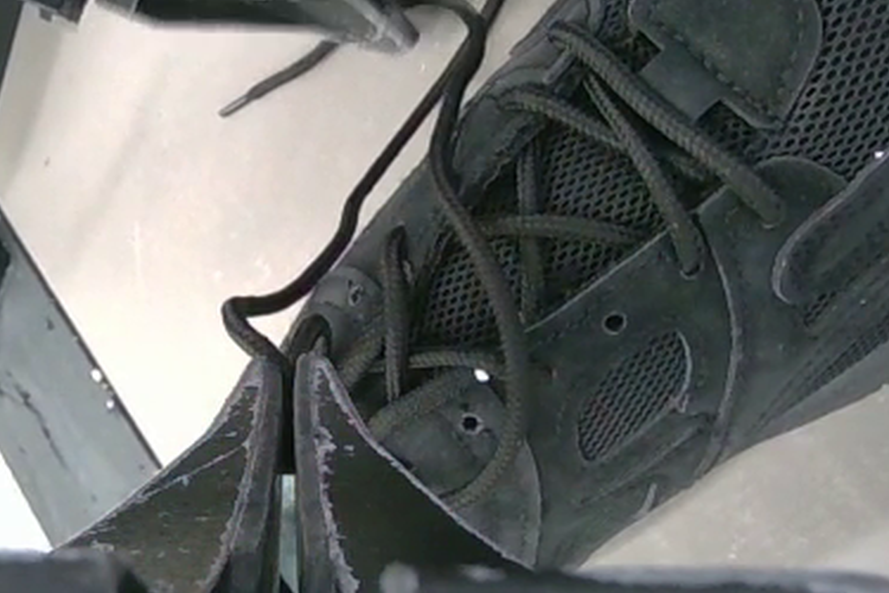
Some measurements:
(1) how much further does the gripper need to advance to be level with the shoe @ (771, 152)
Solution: Around 26 millimetres forward.
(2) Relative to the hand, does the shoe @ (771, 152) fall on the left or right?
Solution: Confirmed: right.
